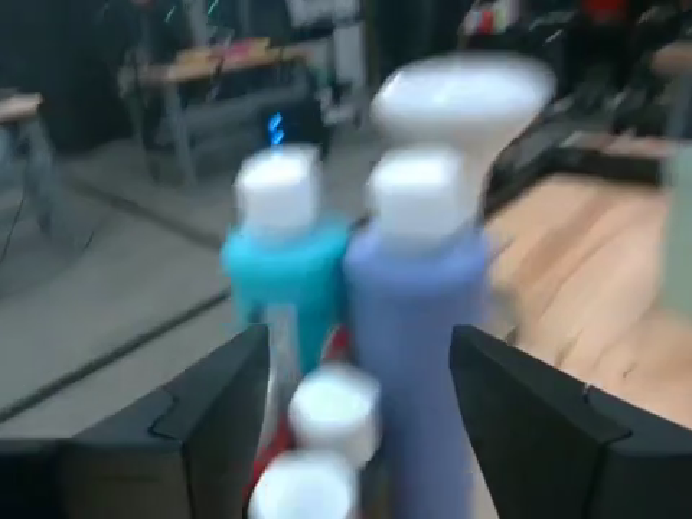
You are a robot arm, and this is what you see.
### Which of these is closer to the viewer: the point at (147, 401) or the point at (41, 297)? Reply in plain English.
In the depth comparison of the point at (147, 401) and the point at (41, 297), the closer one is the point at (147, 401).

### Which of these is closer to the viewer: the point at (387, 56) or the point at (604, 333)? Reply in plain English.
In the depth comparison of the point at (387, 56) and the point at (604, 333), the closer one is the point at (604, 333).

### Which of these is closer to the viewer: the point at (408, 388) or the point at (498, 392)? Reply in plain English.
In the depth comparison of the point at (408, 388) and the point at (498, 392), the closer one is the point at (498, 392).

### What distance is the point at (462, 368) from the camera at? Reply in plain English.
Looking through the camera, the point at (462, 368) is about 3.9 inches away.

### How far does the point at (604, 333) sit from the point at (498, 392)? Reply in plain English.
The point at (604, 333) lies at a distance from the point at (498, 392) of about 11.3 inches.

